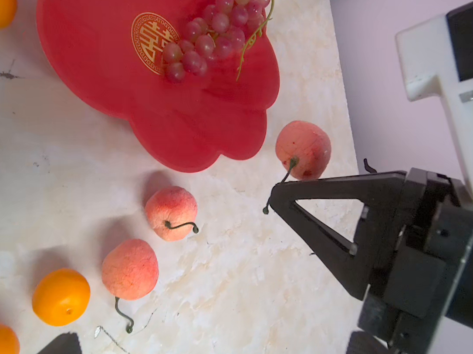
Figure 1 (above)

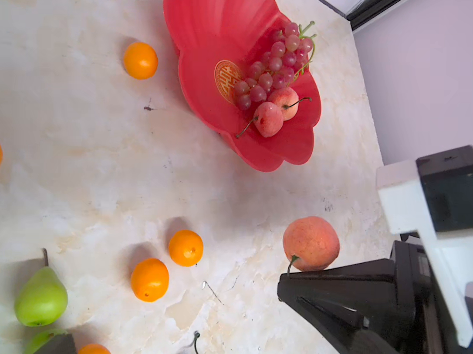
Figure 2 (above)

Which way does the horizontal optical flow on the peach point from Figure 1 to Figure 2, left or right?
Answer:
right
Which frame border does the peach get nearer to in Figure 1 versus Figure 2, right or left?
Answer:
left
